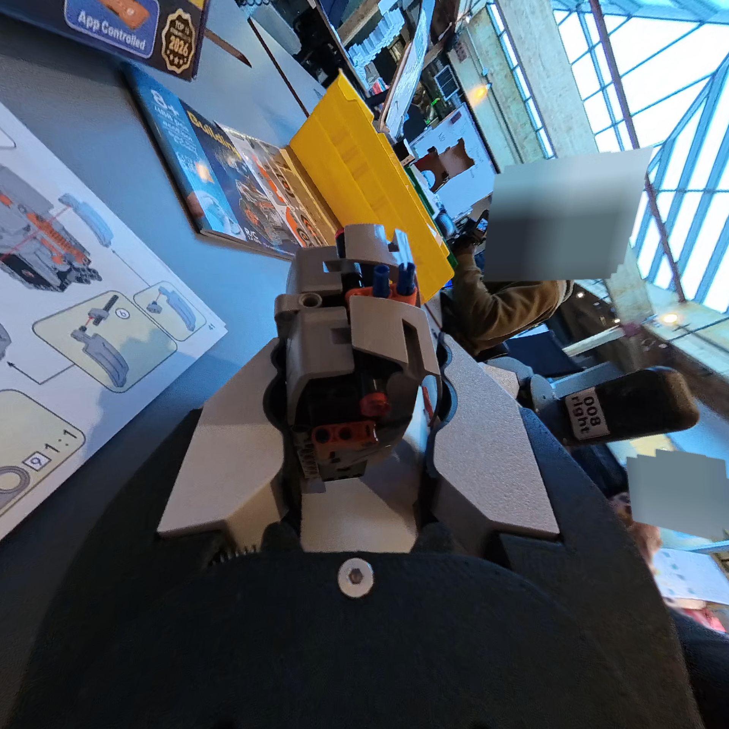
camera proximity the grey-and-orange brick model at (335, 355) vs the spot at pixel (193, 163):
the grey-and-orange brick model at (335, 355)
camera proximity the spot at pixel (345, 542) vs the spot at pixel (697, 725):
the spot at pixel (697, 725)
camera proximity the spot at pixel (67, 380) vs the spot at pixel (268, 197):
the spot at pixel (67, 380)
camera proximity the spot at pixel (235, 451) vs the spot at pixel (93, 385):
the spot at pixel (235, 451)
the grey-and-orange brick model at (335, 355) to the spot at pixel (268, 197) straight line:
0.266 metres
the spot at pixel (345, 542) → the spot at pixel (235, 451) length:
0.129 metres
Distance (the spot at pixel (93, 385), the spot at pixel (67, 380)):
0.007 metres
